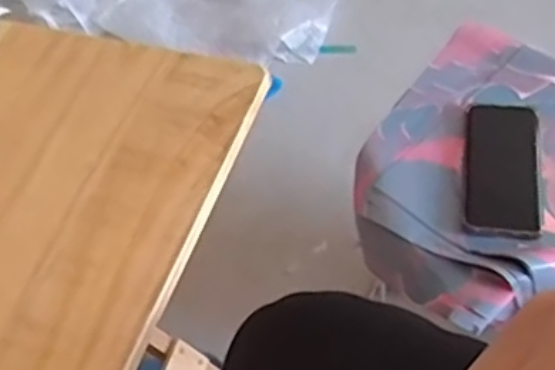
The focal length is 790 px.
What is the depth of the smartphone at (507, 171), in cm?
81.7
